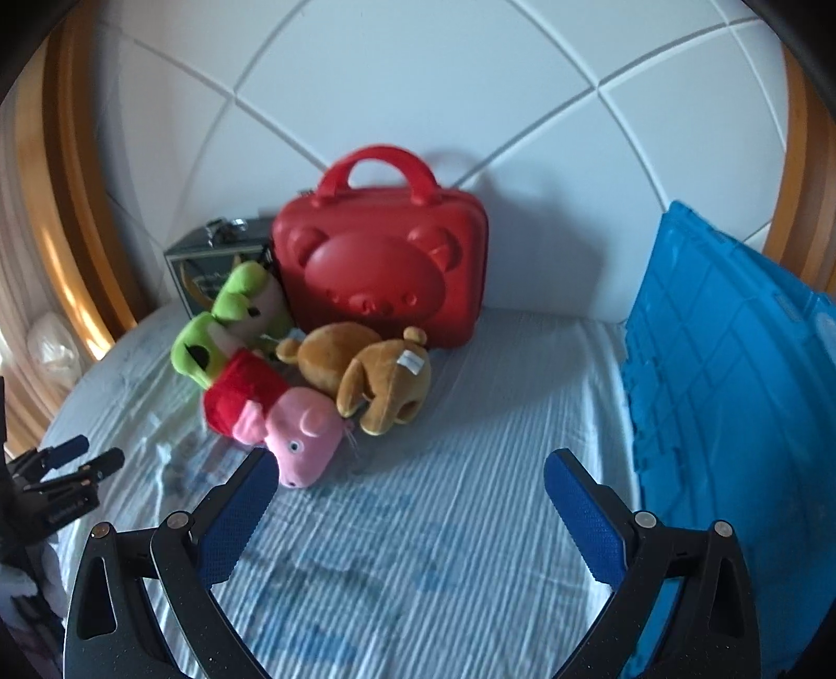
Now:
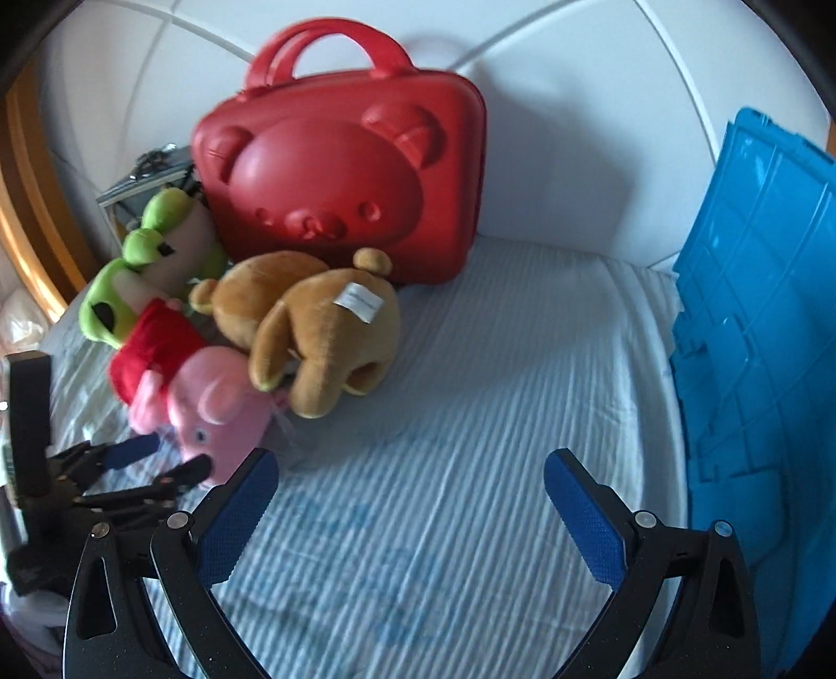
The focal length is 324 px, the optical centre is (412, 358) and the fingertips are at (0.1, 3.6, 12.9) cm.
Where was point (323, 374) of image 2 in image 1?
[387, 406]
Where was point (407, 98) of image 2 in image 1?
[436, 223]
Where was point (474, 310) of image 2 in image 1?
[480, 366]
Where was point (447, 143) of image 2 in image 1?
[462, 254]
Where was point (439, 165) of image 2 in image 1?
[457, 269]
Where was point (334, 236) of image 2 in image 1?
[383, 313]
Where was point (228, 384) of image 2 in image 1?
[317, 411]
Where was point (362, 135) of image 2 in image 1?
[407, 247]
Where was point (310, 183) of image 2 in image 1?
[369, 277]
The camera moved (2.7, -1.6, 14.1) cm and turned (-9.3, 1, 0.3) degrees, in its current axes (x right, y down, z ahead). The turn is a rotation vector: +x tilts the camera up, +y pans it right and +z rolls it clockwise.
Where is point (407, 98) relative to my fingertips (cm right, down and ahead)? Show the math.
Match in image 1: (436, 223)
Lens distortion: too large to triangulate
Depth ~ 19.8 cm
Right of the camera ~ -0.4 cm
Down from the camera ~ -20.9 cm
From the fingertips = (right, down, depth) - fingertips = (-0.4, -20.9, 19.8) - (0.1, 3.6, 12.9) = (-0.5, -24.5, 6.9) cm
Is that point where the fingertips would close? no
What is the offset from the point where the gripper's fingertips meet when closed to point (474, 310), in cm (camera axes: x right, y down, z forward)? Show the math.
Match in image 1: (480, 366)
Lens distortion: small
With the camera's turn undone = (480, 366) rotated by (9.3, -1, -0.3) degrees = (475, 313)
Parallax in y = 313 - 310 = 3 px, too small to triangulate
Depth ~ 36.4 cm
Right of the camera ~ 7.1 cm
Down from the camera ~ -5.5 cm
From the fingertips = (right, down, depth) - fingertips = (7.1, -5.5, 36.4) - (0.1, 3.6, 12.9) = (7.0, -9.1, 23.5) cm
Is that point where the fingertips would close? no
